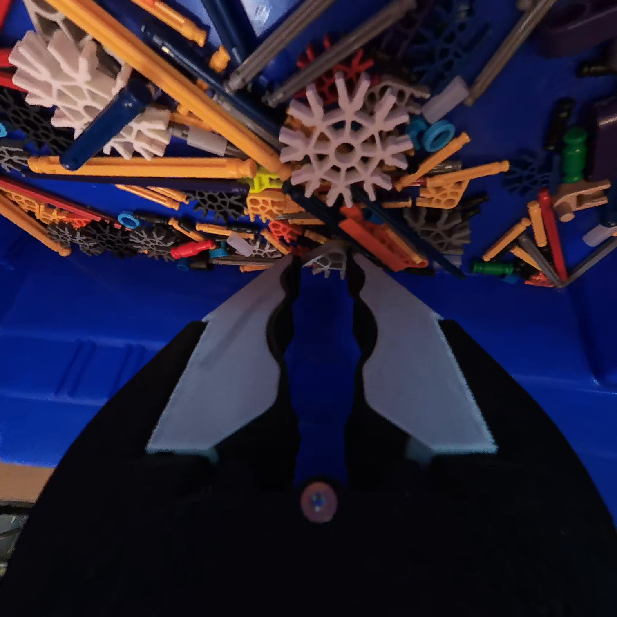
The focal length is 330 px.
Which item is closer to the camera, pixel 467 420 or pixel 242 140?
pixel 467 420

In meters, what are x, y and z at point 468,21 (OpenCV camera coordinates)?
(0.036, -0.064, 0.068)

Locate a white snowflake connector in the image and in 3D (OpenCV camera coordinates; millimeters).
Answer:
[343,146], at (12, -50, 98)

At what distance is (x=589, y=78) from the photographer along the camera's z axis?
0.251ft

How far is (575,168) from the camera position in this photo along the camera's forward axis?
3.64 inches

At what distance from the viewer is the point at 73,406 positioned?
0.483 ft

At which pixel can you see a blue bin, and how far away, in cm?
(61,345), 15.7 cm

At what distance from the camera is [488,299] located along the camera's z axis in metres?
0.152

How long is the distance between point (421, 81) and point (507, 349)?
0.379 ft

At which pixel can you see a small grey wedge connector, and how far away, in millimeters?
[328,259], 144 millimeters

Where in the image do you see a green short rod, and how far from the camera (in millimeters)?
[574,156], 89 millimeters

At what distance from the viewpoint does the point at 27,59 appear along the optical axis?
80 mm

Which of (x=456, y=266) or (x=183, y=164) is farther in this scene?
(x=456, y=266)

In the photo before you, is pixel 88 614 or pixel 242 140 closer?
pixel 88 614

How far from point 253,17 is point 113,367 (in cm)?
14.1

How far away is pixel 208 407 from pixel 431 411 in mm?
47

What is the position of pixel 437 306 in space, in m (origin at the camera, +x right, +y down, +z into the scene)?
(0.062, -0.001, 0.152)

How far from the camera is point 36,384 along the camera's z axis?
0.151 m

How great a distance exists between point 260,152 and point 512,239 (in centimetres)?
10.3

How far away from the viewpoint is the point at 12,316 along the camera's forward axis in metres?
0.162

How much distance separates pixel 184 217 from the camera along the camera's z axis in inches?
5.74
